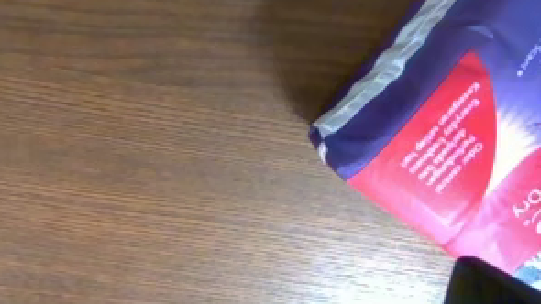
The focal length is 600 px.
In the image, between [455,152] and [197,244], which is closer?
[455,152]

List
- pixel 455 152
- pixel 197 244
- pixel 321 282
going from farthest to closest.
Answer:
pixel 321 282 → pixel 197 244 → pixel 455 152

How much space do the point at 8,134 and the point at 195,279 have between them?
0.368 feet

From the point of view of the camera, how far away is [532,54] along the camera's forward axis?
0.730ft

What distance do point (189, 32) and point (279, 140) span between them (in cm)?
6.4

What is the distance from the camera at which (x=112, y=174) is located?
10.46 inches

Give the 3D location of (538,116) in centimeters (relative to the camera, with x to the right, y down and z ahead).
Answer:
(9.2, -1.4, 23.0)

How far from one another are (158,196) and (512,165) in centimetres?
14.3

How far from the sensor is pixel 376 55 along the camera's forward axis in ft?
0.89

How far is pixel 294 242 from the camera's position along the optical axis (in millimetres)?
295

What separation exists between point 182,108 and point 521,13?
0.14 m

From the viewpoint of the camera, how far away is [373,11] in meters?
0.27

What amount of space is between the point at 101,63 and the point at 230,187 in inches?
3.24

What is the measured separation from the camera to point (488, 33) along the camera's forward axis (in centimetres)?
21.9

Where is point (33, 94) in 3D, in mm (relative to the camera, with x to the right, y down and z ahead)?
(-103, -24, 246)

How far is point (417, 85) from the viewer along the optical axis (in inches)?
8.83

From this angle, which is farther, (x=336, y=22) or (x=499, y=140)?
(x=336, y=22)

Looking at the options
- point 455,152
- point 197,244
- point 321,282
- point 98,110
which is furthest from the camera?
point 321,282

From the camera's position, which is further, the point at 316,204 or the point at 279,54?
the point at 316,204

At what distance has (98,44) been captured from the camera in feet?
0.80

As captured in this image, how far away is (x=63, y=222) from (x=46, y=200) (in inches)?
0.52

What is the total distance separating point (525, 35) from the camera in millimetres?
220

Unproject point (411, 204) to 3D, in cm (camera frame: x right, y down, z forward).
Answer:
(5.0, 1.8, 23.6)
